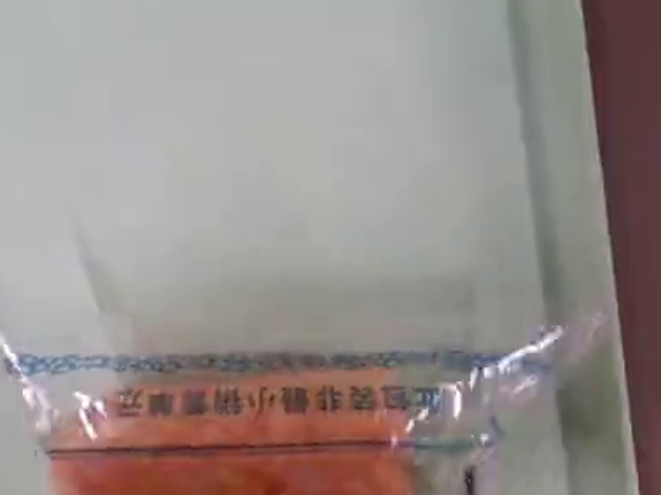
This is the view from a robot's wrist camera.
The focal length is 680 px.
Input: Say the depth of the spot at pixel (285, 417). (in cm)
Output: 12.1 centimeters
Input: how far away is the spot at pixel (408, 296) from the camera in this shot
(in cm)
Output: 16.5 centimeters
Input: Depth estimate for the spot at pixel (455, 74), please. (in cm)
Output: 16.3 centimeters
